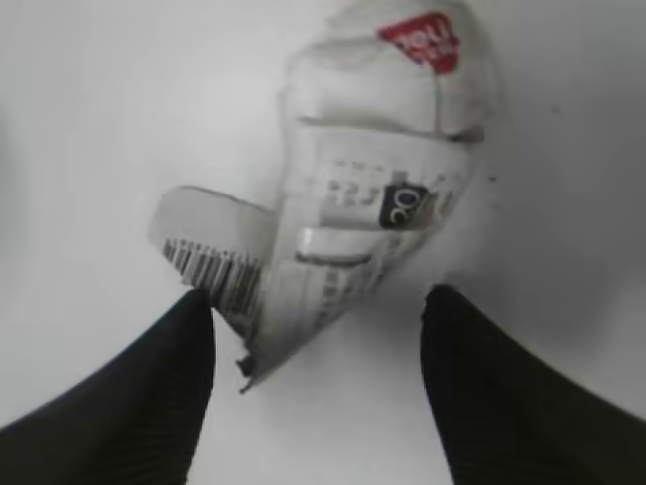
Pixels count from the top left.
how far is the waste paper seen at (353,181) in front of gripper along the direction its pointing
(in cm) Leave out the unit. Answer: 1
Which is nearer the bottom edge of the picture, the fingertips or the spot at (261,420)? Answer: the spot at (261,420)
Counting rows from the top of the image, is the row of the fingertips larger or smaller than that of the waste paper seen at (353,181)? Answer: larger
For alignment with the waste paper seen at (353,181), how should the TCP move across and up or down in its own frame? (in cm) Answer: right 1; up 3
